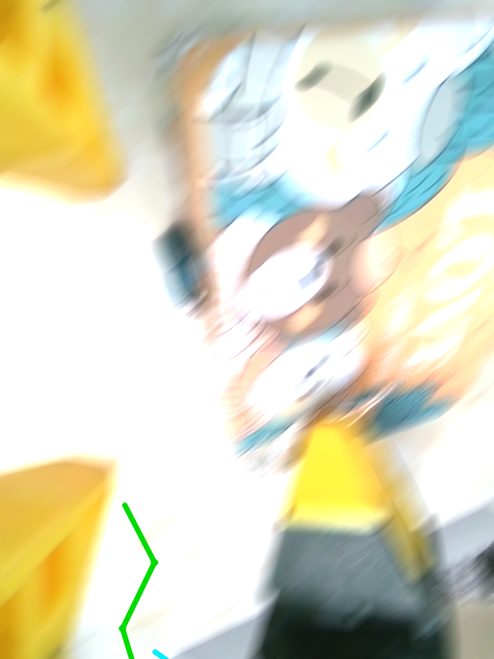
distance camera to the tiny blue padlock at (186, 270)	15.1 centimetres
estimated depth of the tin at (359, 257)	12.8 centimetres
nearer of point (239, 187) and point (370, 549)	Point (239, 187)
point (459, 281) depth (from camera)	15.3 centimetres
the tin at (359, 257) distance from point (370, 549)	9.7 centimetres
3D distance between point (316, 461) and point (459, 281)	8.7 centimetres
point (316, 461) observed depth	14.8 centimetres
